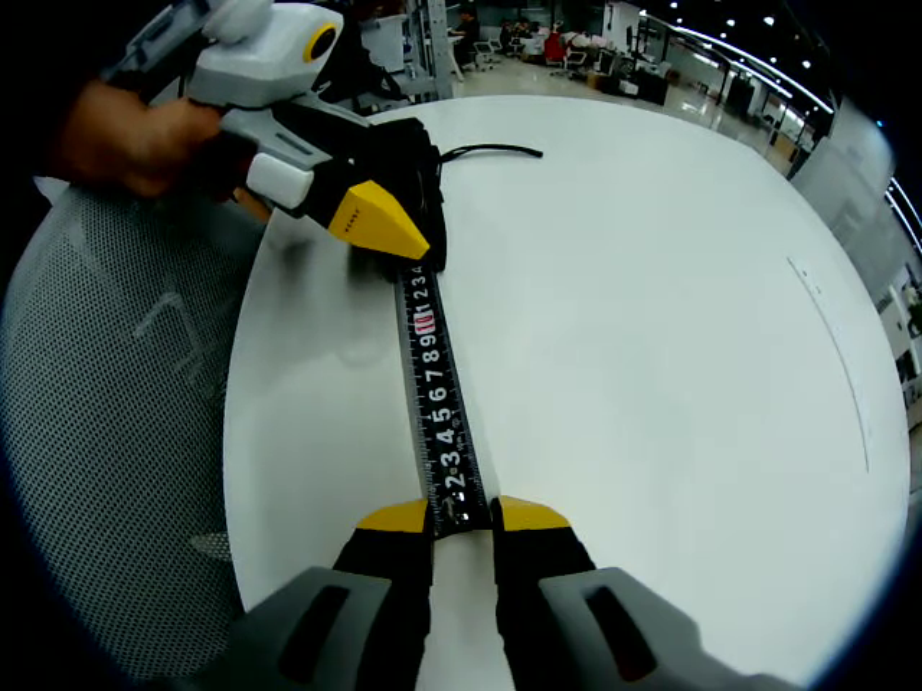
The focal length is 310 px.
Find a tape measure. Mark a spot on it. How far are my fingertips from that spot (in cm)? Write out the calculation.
Where the fingertips would meet: at (476, 495), depth ≈ 12.5 cm
Tape measure: at (447, 457), depth ≈ 12.2 cm
Forward = object depth - fingertip depth = 12.2 - 12.5 = -0.3 cm
Right of the fingertips ≈ -1.2 cm
Down from the fingertips ≈ -2.0 cm
Total distance = √(forward² + right² + down²) = √((-0.3)² + (-1.2)² + (-2.0)²) = 2.4 cm
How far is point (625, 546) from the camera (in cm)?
11.1
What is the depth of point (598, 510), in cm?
12.2
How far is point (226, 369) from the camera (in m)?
0.178
